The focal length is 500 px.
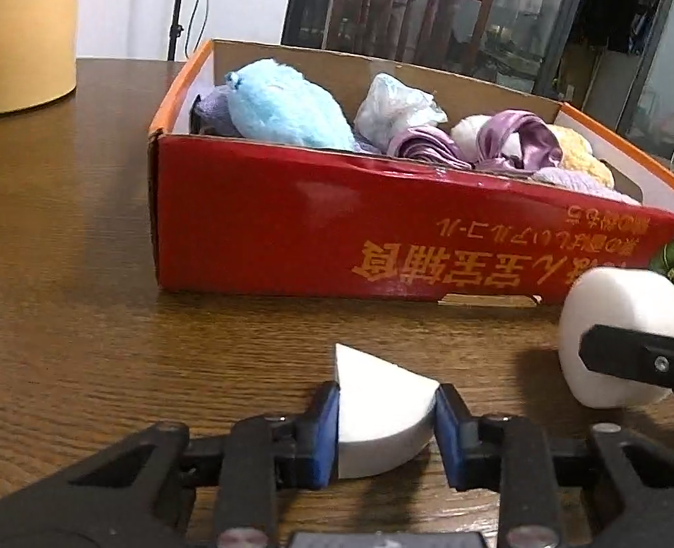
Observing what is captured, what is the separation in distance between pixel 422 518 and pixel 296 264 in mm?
113

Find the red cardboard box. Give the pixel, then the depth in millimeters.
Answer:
(392, 236), 205 millimeters

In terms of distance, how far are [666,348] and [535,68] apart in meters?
2.249

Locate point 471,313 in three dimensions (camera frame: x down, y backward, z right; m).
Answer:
(0.019, -0.234, 0.065)

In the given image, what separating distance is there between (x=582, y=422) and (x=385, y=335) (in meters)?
0.093

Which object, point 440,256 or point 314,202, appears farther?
point 440,256

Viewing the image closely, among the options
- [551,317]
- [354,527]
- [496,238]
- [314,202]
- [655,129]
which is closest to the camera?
[354,527]

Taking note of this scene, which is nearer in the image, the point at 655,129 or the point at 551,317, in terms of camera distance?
the point at 551,317

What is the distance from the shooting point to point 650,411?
19.3 cm

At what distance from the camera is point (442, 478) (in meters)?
0.153

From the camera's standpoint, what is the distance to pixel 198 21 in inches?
63.91

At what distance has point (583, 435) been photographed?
17.8 centimetres

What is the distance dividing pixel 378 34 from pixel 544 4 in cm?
105.7

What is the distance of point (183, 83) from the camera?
229mm

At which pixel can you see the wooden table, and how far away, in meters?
(13, 296), 0.184 meters

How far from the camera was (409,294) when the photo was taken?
0.229m

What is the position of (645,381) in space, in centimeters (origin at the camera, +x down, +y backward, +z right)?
(3.7, -14.3, 10.5)

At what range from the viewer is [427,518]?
141 millimetres

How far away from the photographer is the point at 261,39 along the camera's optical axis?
1.721m
